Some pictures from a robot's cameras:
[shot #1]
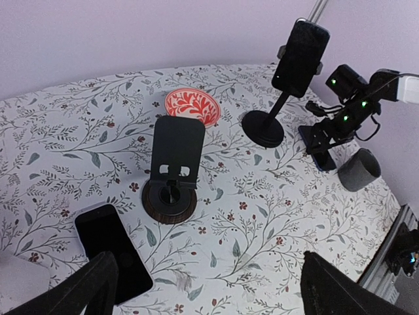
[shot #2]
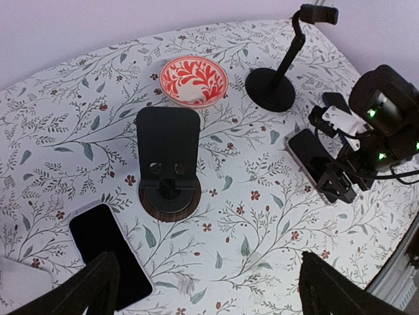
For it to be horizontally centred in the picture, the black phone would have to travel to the left.
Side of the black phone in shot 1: left.
